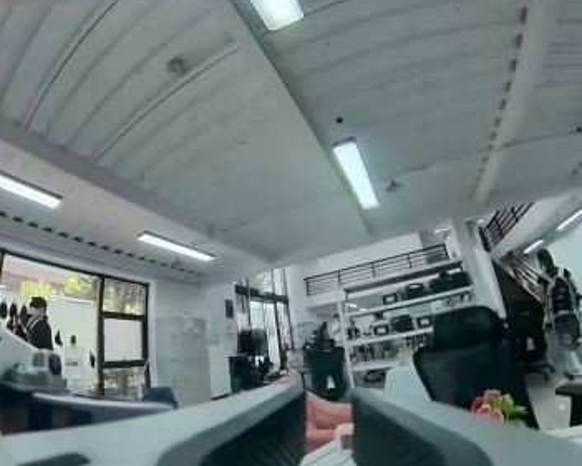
Q1. Tell me which of pixel (315, 223) and pixel (458, 178) is more distant from the lens. Answer in JSON.
A1. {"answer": "pixel (315, 223)"}

Q2. camera distance: pixel (372, 335) less than pixel (435, 257)? Answer in JSON.
A2. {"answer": true}

Q3. Can you see whether pixel (315, 123) or pixel (155, 115) is farther from the camera? Answer in JSON.
A3. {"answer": "pixel (315, 123)"}

Q4. How far is pixel (315, 123) from pixel (315, 223), in centimeters? Answer in JSON.
A4. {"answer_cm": 186}

Q5. I need the actual distance from pixel (216, 305) to pixel (372, 335), not the on-screen one. (in centimeters) Answer in JSON.
A5. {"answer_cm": 344}

